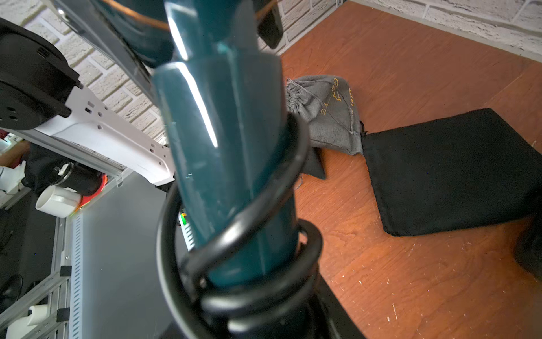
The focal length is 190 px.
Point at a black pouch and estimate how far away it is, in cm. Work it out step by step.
Pixel: (456, 170)
Edges: (445, 118), (469, 227)
Size in pixels = sqrt((469 - 445)^2 + (227 - 118)^2) = 112 px
Actual size ≈ 19.7 cm
Depth = focal length * actual size / size in pixels = 190 * 19.7 / 112 = 33.4 cm
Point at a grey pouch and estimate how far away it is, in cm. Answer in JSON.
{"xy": [319, 95], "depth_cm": 40.4}
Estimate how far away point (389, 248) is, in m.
0.34
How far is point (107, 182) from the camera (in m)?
0.70
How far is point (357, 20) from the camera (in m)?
0.58
